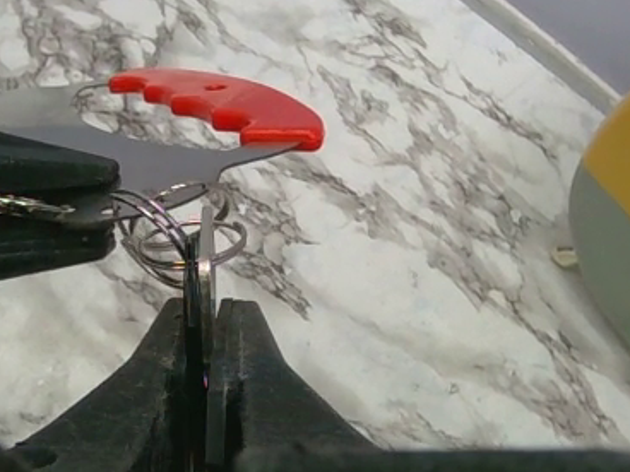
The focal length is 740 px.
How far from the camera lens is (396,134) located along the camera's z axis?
0.58 meters

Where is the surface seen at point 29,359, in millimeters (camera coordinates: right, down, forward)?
(-173, 75, 437)

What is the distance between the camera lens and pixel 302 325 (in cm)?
48.6

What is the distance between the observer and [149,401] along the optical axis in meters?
0.09

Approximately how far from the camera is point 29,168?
142 millimetres

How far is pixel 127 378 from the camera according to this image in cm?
9.9

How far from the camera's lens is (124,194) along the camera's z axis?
156mm

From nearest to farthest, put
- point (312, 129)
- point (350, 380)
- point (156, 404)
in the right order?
point (156, 404) → point (312, 129) → point (350, 380)

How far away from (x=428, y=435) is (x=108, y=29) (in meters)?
0.39

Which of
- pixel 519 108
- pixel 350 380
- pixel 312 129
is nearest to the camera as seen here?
pixel 312 129

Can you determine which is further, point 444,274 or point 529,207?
point 529,207

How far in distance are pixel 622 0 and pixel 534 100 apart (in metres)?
0.10

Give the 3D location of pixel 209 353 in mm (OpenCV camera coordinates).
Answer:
(-18, 20, 127)

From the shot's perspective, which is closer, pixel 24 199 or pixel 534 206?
pixel 24 199

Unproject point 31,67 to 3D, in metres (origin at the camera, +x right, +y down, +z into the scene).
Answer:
(-0.215, -0.128, 0.542)

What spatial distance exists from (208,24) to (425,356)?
0.32 meters

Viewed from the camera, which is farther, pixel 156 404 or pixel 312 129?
pixel 312 129

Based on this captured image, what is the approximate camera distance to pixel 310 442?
7.9cm

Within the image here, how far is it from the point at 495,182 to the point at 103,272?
30.1 cm

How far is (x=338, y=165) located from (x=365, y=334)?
134 mm

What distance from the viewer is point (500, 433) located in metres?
0.48

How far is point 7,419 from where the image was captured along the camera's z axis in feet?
1.37

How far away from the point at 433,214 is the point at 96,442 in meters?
0.49
